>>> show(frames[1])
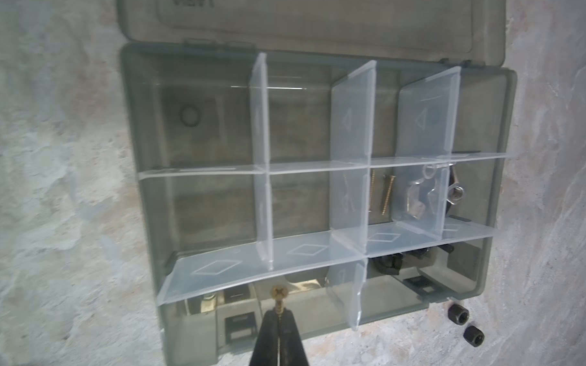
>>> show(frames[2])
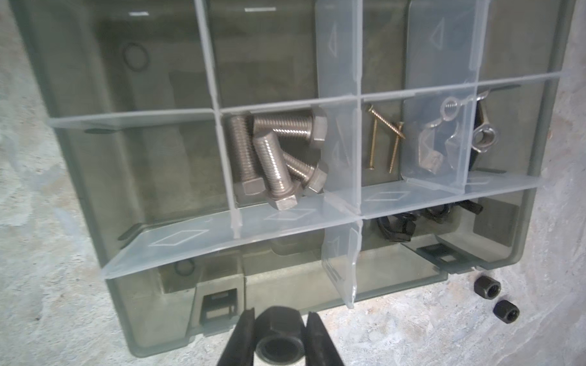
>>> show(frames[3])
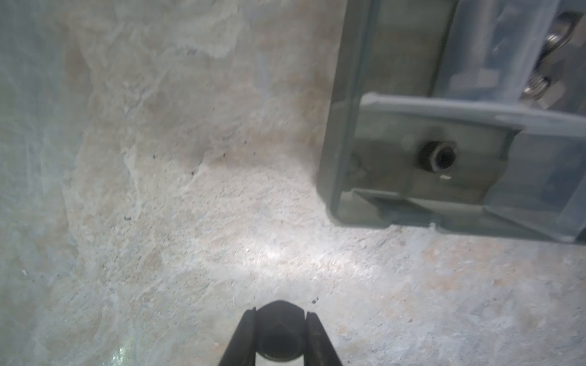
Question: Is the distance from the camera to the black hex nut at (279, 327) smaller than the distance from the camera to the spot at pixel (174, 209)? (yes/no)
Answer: yes

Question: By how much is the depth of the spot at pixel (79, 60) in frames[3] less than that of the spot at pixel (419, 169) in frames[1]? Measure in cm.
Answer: 8.1

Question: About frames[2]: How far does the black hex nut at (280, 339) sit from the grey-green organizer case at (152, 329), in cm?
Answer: 11.4

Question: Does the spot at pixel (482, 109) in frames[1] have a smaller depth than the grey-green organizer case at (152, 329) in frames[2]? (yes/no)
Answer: no

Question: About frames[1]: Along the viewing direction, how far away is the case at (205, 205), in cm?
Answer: 17.7

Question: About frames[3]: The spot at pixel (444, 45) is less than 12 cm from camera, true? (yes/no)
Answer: no

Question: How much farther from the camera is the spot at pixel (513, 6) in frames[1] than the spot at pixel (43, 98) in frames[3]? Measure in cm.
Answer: 13.3

